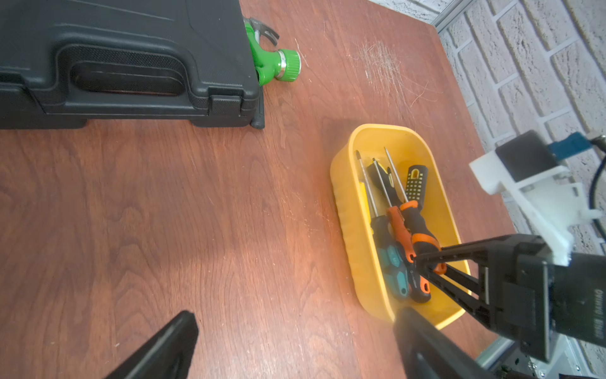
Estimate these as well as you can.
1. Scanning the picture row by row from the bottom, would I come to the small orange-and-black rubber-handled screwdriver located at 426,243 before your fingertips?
No.
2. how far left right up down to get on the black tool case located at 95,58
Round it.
17 centimetres to the left and 10 centimetres up, roughly.
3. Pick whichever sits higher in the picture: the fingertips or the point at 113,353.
The fingertips are higher in the picture.
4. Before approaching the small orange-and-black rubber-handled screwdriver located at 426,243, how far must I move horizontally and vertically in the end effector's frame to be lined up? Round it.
Aligning the claw with the small orange-and-black rubber-handled screwdriver located at 426,243 in the tool frame takes 14 centimetres to the right and 6 centimetres down.
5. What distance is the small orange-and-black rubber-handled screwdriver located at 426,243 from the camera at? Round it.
That's 24 centimetres.
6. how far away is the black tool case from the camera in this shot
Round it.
The black tool case sits about 18 centimetres away.
